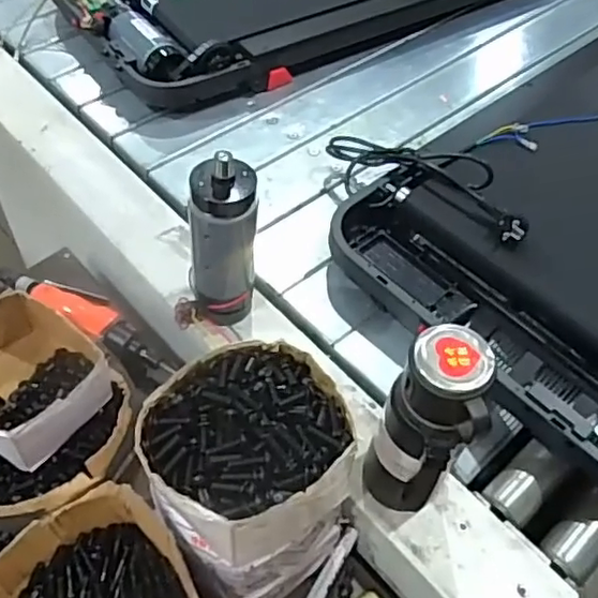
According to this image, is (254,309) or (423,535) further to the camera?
(254,309)

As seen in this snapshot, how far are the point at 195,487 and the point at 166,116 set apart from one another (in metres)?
0.71

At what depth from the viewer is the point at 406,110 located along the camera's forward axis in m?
1.07

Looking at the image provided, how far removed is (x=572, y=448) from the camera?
2.200 feet

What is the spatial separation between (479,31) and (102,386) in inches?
39.59

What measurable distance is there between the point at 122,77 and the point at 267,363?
670 millimetres

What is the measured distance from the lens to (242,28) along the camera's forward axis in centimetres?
117.3

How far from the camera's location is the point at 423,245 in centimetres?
86.2

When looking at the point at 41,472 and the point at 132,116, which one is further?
the point at 132,116

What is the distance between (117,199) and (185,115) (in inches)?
8.92

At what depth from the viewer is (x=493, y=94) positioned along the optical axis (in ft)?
3.44

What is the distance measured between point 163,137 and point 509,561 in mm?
749

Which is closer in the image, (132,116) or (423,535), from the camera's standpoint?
(423,535)

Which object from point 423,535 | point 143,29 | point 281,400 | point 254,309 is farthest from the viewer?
point 143,29

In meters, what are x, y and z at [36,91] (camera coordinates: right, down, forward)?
(-0.447, -0.354, 1.058)

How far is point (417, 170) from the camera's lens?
867 mm

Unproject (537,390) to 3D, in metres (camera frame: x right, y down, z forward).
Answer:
(0.252, 0.096, 0.706)

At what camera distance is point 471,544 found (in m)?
0.67

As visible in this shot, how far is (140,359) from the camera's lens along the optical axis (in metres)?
0.80

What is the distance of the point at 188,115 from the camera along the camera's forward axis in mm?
1042

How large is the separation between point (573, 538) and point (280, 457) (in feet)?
1.17

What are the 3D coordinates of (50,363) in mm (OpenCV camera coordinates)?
(-281, 73, 722)

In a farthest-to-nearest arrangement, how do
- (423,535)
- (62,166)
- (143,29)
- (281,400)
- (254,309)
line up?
(143,29), (62,166), (254,309), (423,535), (281,400)
